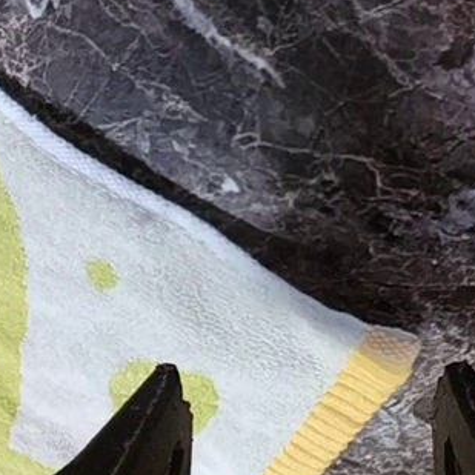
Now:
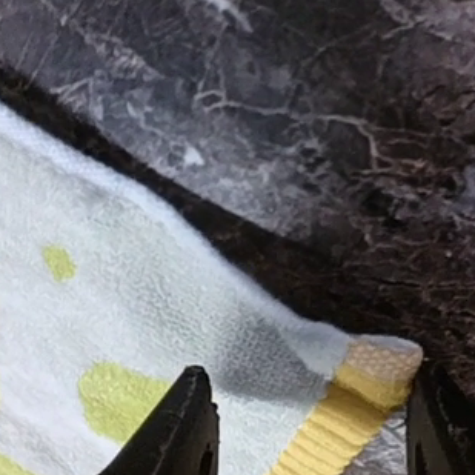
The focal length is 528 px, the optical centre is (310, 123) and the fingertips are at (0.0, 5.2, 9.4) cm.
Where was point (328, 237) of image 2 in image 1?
[340, 250]
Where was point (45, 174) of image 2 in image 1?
[101, 198]
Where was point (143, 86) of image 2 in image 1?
[188, 127]
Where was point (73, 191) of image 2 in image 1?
[126, 213]
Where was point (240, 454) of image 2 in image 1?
[258, 436]
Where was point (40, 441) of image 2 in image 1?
[62, 439]
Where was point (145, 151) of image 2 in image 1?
[187, 180]
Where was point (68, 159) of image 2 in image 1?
[122, 186]
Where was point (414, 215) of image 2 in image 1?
[408, 232]
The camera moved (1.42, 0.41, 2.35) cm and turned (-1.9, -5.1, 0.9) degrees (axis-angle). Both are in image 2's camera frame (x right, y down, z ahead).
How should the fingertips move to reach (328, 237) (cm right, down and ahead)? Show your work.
Match in image 1: (340, 250)
Lens distortion: small
Without the rotation = (340, 250) rotated by (1.9, 5.1, -0.9) degrees = (389, 232)
Shift in x = 389 - 328 = 61 px
Pixels from centre = 389 - 310 = 79 px
Depth = (focal length × move right - pixels from centre × move ahead) / shift = (528 × 1.42 - 79 × 2.35) / 61 = (749.76 - 185.65) / 61 = 564.11 / 61 = 9.2 cm
Right of the camera = (x - centre x) × depth / focal length = (328 - 310) × 9.2 / 528 = 0.3 cm
Down from the camera = (y - centre y) × depth / focal length = (237 - 123) × 9.2 / 528 = 2.0 cm
From the fingertips = (right, down, depth) - fingertips = (0.3, 2.0, 9.2) - (0.0, 5.2, 9.4) = (0.3, -3.2, -0.2) cm
Is that point where the fingertips would close? no
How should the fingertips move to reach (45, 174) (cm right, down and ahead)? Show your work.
Match in image 1: (101, 198)
Lens distortion: too large to triangulate
Estimated depth ≈ 10.2 cm
Right of the camera ≈ -5.6 cm
Down from the camera ≈ 1.1 cm
From the fingertips = (right, down, depth) - fingertips = (-5.6, 1.1, 10.2) - (0.0, 5.2, 9.4) = (-5.6, -4.1, 0.8) cm
Is that point where the fingertips would close? no
